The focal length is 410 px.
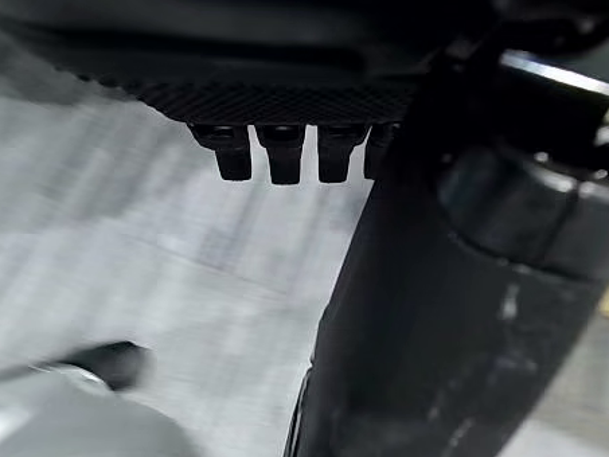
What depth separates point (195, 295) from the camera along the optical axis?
0.597m

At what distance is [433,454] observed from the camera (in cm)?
6.2

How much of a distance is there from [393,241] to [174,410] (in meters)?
0.583

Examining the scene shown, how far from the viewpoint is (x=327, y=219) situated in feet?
2.210

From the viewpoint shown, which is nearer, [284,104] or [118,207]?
[284,104]

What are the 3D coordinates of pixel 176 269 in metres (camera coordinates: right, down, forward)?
(-0.189, 0.062, 0.602)

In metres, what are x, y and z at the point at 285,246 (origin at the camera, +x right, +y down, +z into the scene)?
(-0.029, 0.031, 0.646)

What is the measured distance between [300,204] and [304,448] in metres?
0.601

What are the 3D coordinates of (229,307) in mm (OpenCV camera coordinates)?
(-111, 118, 601)

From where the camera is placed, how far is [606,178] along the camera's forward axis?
0.042 m

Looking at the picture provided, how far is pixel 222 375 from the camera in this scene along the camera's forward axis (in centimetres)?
57.2

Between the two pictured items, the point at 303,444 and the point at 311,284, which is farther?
the point at 311,284

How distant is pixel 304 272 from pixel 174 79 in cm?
58.2

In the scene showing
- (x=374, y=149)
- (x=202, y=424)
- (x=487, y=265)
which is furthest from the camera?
(x=202, y=424)

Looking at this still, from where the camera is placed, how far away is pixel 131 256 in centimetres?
59.6

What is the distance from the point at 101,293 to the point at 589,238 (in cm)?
62.2

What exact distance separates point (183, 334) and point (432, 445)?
22.22 inches

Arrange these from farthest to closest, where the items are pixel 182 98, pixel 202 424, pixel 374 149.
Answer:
1. pixel 202 424
2. pixel 374 149
3. pixel 182 98

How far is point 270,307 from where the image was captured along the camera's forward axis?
2.013 feet

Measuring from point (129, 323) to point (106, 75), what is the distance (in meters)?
0.570

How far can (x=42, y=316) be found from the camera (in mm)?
549

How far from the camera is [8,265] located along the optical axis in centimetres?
56.0
